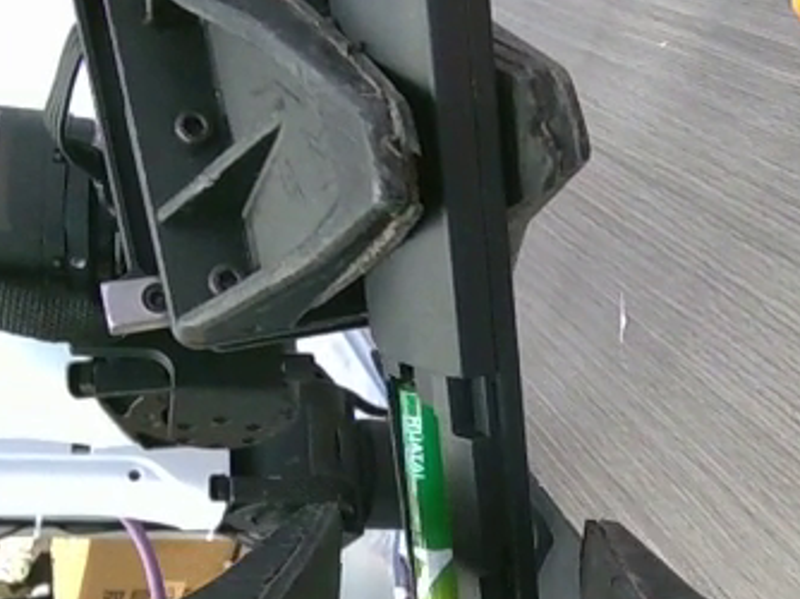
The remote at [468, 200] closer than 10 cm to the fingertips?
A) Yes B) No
A)
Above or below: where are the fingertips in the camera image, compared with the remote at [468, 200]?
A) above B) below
B)
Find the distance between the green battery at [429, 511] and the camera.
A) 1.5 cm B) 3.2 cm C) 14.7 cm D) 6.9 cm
C)
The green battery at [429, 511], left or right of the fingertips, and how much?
0.4 cm to the left.
